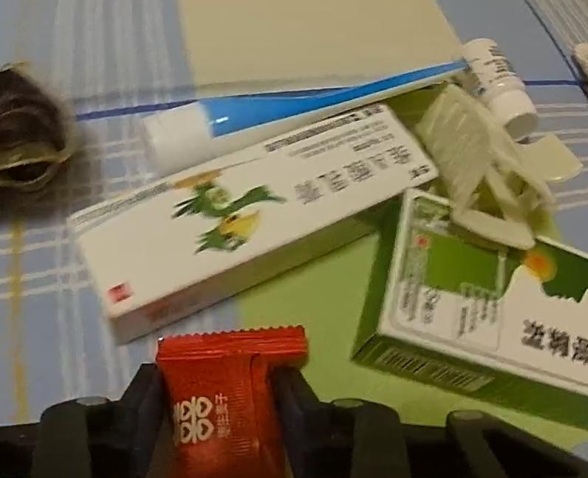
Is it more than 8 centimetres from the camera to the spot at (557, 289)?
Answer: yes
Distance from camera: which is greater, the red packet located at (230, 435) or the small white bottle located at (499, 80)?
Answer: the small white bottle
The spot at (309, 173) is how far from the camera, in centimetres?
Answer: 18.5 centimetres
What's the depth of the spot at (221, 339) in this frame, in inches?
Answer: 6.2 inches
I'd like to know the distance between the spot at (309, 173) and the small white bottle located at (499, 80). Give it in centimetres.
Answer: 11.4 centimetres
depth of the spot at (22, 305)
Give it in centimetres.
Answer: 17.0 centimetres
